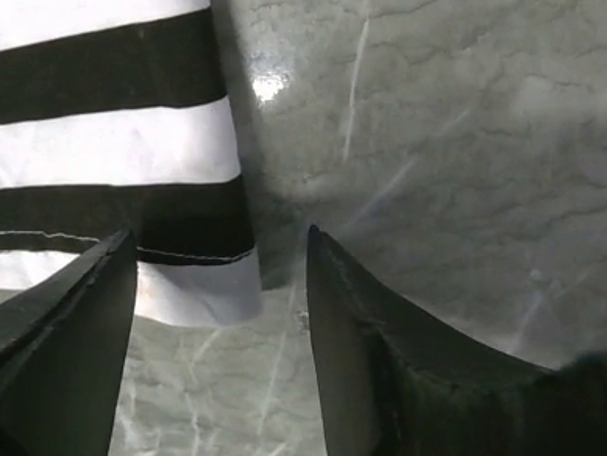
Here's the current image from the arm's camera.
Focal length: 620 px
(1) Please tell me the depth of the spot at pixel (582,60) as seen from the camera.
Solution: 11.4 cm
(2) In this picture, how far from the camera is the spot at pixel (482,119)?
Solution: 12.5 cm
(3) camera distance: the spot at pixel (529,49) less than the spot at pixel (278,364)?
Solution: yep
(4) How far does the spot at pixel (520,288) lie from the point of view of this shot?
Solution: 14.0 cm
